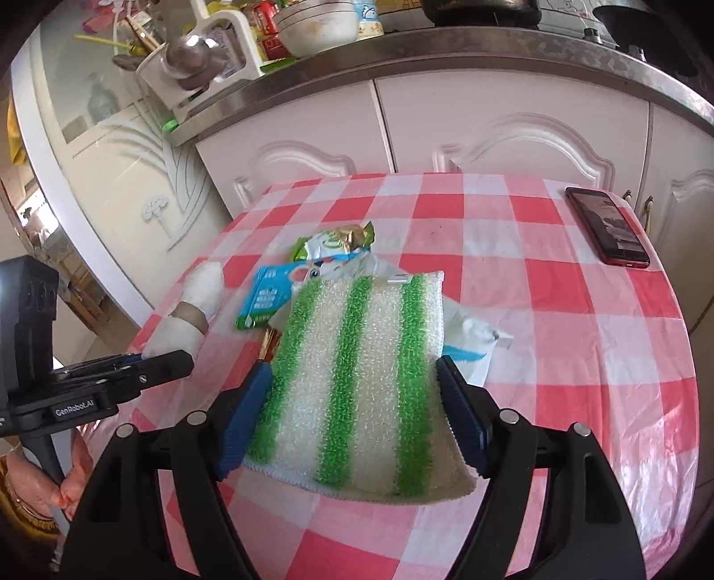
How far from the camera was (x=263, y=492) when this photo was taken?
5.14 inches

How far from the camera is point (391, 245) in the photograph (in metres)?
0.259

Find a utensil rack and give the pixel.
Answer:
[255,46]

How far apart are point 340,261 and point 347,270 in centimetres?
1.9

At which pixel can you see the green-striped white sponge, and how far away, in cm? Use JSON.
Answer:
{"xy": [361, 379], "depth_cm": 11.1}

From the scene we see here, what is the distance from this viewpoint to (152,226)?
484mm

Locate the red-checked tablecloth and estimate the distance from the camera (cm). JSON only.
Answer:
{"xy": [558, 358], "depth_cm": 13.7}

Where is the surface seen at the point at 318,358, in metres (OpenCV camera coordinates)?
(-0.016, 0.031, 0.123)

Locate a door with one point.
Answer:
(112,133)

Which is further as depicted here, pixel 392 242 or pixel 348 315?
pixel 392 242

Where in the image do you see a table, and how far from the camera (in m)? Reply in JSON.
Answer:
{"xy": [558, 312], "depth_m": 0.158}

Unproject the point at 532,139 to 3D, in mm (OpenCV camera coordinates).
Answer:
(241, -204, 267)

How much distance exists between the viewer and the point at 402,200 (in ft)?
1.030

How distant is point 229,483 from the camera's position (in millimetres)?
137

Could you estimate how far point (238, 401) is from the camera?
0.084 m

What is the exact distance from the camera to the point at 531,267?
193 mm

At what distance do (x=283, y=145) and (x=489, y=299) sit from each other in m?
0.408

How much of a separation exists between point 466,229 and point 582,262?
0.395ft

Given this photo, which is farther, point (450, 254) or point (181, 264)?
point (181, 264)

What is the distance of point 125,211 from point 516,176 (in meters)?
0.714

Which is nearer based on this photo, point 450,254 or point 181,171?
point 450,254

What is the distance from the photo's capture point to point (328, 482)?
8.2 cm
